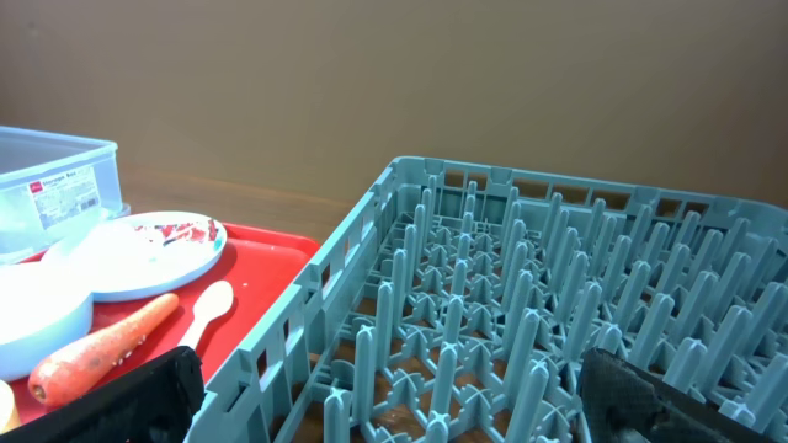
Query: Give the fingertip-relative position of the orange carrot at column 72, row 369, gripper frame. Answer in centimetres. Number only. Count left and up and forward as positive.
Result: (+22.6, -14.1, +13.7)
